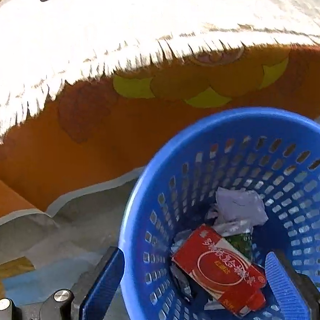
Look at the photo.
| width across the red carton at pixel (x=219, y=270) | 3 in |
| the bed at pixel (x=120, y=30) ↔ the red carton at pixel (x=219, y=270) distance | 12 in |
| more distant of the red carton at pixel (x=219, y=270) / the bed at pixel (x=120, y=30) | The red carton |
